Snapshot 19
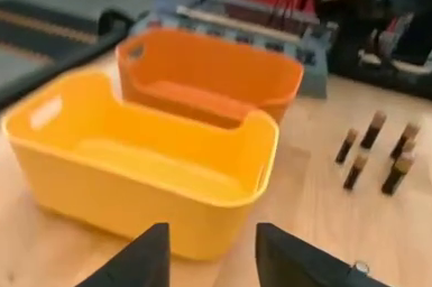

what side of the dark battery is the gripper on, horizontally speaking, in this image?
Left

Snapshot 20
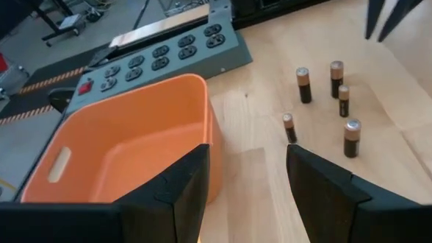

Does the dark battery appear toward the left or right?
Right

